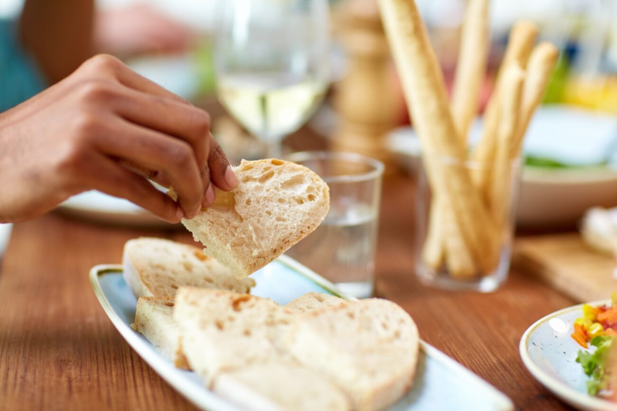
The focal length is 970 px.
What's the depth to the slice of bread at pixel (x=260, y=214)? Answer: 54.1 cm.
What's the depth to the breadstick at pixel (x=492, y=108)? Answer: 65.0 cm.
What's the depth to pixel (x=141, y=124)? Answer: 48.0 cm.
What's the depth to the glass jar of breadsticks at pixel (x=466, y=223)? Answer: 64.2 cm.
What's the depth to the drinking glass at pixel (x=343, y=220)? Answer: 62.7 cm.
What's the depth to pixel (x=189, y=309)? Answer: 48.2 cm.
